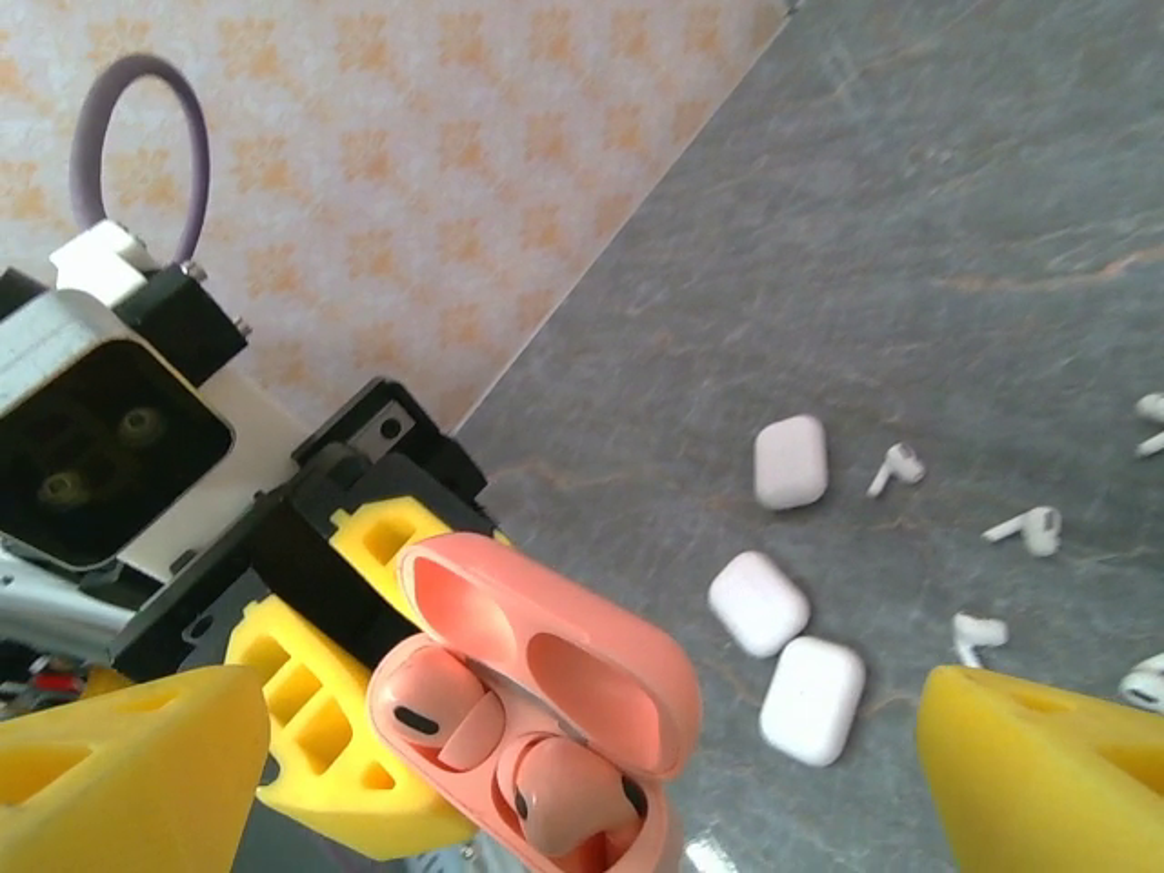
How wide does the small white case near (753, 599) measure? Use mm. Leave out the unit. 56
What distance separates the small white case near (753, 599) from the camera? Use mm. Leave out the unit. 402
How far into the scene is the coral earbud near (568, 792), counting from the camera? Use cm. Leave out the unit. 10.0
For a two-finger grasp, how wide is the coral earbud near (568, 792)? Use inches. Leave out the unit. 0.6
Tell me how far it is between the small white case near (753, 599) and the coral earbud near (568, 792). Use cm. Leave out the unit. 32.0
